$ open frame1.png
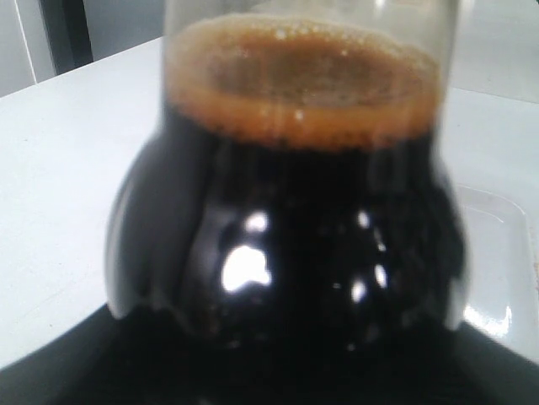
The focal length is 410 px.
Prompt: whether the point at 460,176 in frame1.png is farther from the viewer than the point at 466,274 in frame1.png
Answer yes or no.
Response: Yes.

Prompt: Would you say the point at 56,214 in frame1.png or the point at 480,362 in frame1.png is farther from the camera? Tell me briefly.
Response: The point at 56,214 in frame1.png, I'd say.

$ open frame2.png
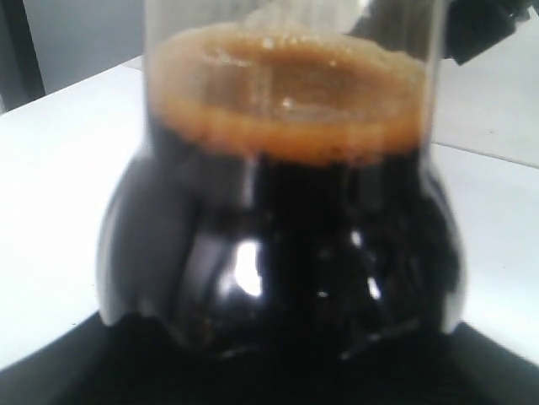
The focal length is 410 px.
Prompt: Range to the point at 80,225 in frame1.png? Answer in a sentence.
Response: It's about 32.2 cm away.

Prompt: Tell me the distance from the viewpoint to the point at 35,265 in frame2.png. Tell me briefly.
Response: 30.8 cm.

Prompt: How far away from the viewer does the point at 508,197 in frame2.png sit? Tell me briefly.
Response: Approximately 43.3 cm.

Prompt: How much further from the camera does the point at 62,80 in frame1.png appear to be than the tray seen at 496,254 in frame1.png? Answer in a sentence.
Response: I'd say 21.1 cm.

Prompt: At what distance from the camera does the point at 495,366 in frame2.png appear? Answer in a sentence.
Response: Its depth is about 7.0 cm.

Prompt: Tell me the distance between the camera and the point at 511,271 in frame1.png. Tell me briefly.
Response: Maybe 29.4 cm.

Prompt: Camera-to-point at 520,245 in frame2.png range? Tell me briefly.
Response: Approximately 36.8 cm.

